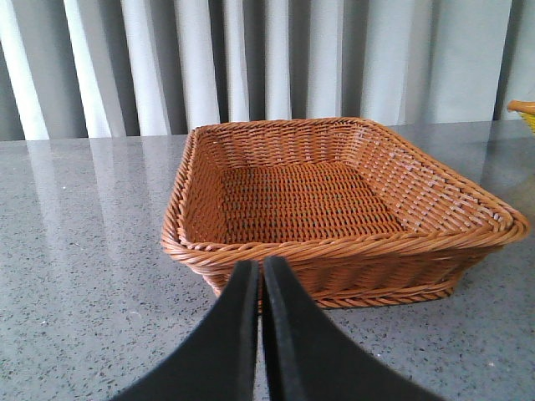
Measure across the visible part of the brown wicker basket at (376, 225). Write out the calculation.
True size ≈ 24.2 cm
Opposite edges: (166, 212), (518, 212)
Apparent size = 518 − 166 = 352 px
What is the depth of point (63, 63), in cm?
72.3
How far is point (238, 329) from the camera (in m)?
0.08
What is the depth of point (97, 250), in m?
0.38
